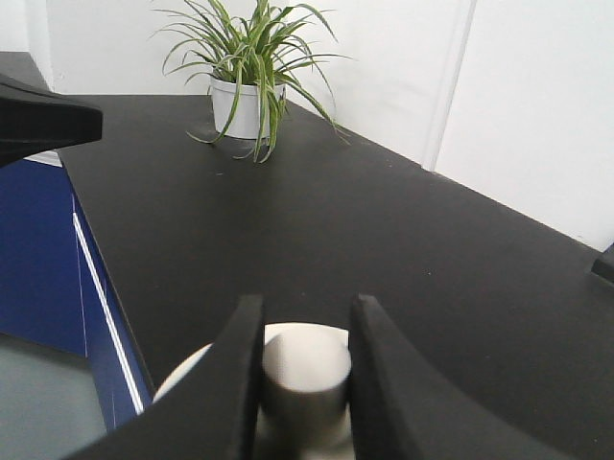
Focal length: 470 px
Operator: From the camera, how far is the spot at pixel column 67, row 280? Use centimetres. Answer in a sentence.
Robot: Seen from the camera, the spot at pixel column 67, row 280 lies at a depth of 123.7 centimetres.
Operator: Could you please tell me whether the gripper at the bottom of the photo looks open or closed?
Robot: The gripper looks closed, or nearly so, around a rounded object.
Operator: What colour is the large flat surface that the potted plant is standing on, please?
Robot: Black or very dark
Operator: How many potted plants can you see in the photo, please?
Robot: One potted plant
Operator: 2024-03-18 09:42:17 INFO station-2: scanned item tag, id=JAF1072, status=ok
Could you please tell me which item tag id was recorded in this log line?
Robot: The recorded item tag id is JAF1072.
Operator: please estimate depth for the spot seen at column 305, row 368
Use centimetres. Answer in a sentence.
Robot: In camera coordinates, the spot seen at column 305, row 368 has a depth of 11.2 centimetres.
